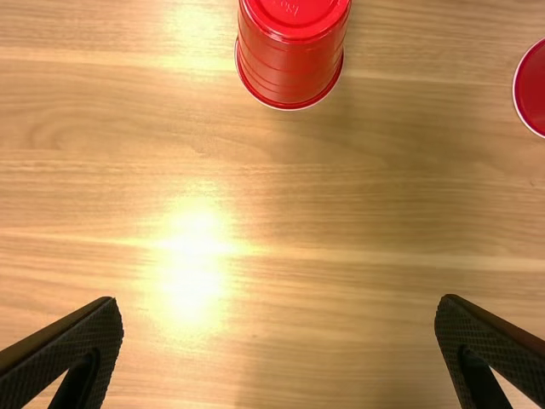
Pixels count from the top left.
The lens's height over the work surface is 0.30 meters.
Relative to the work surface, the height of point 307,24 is 0.11 meters.
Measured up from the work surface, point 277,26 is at 0.11 meters.
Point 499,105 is 0.00 meters above the work surface.
